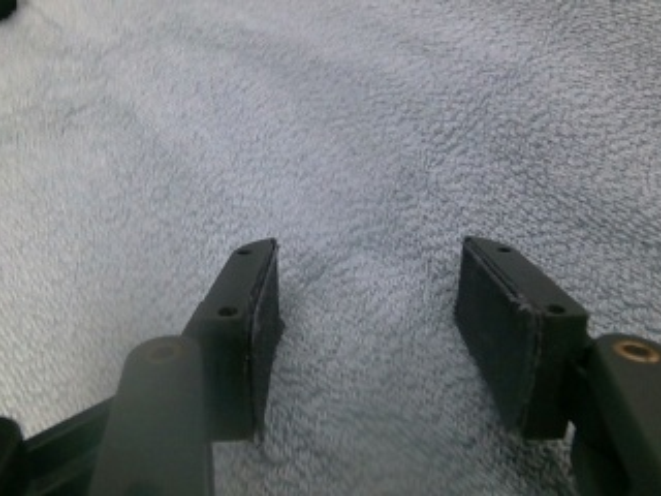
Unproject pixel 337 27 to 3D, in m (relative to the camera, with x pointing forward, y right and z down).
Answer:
(0.186, 0.003, -0.091)

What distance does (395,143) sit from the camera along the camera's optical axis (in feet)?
0.51

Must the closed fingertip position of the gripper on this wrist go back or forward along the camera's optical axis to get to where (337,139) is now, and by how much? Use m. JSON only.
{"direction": "forward", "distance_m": 0.047}

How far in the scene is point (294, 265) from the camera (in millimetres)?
127

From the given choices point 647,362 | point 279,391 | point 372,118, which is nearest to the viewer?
point 647,362

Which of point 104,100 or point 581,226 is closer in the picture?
point 581,226

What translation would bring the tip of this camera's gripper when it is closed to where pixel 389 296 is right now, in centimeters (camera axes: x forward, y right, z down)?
(1.8, 0.8, 0.8)

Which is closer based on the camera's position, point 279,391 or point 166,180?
point 279,391

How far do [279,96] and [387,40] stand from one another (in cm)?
4.8

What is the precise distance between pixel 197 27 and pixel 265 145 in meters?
0.08

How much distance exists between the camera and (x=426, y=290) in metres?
0.12

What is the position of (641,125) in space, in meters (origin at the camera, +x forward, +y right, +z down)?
(0.141, 0.098, -0.039)

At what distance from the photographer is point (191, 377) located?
0.06m

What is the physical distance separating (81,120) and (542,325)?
7.58 inches

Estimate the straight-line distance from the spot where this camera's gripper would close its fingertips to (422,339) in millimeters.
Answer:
22

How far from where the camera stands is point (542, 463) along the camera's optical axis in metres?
0.09

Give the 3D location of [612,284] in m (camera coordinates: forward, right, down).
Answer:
(0.118, 0.075, 0.010)

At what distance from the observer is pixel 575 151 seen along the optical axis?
0.14 metres

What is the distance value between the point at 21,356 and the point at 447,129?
0.514 feet

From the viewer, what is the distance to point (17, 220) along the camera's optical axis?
167 millimetres

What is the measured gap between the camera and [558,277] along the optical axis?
11.5cm

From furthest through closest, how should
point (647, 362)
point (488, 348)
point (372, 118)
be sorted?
point (372, 118), point (488, 348), point (647, 362)

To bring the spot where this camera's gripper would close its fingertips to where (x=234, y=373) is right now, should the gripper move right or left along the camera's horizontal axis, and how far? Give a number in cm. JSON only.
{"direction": "left", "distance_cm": 2.4}

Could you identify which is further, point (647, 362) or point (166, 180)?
point (166, 180)

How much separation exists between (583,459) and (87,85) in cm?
22.1

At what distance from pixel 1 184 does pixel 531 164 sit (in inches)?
7.80

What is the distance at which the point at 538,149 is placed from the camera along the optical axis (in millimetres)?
144
